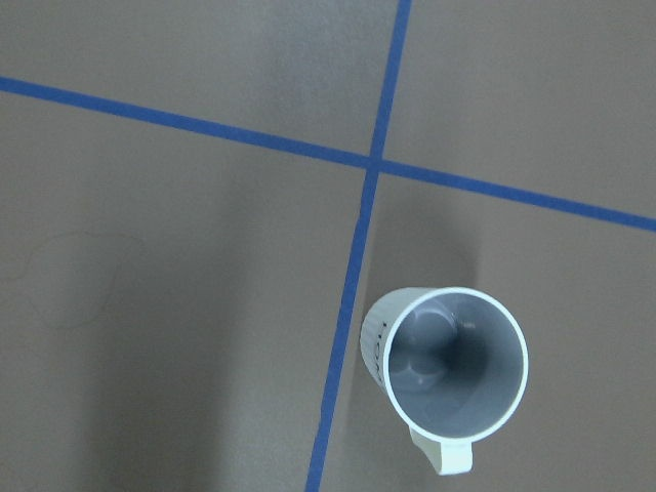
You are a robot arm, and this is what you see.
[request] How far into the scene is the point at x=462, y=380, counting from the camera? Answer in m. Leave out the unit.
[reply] 0.325
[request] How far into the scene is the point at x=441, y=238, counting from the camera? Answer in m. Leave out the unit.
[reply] 0.359
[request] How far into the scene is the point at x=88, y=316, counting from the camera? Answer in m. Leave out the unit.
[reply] 0.330
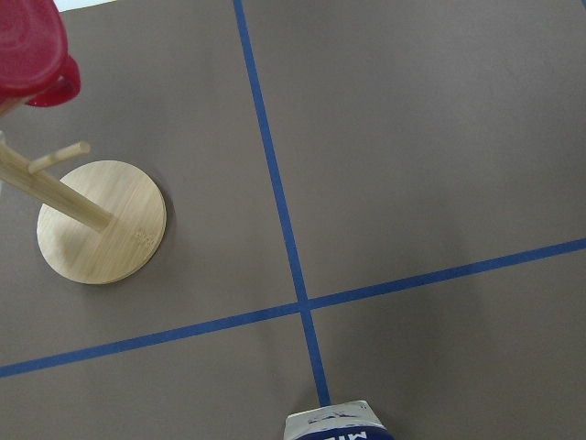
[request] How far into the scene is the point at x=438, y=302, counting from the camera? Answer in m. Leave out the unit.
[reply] 0.403
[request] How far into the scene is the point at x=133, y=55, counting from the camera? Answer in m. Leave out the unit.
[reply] 0.481
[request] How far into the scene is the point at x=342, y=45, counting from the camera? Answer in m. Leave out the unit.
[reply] 0.478
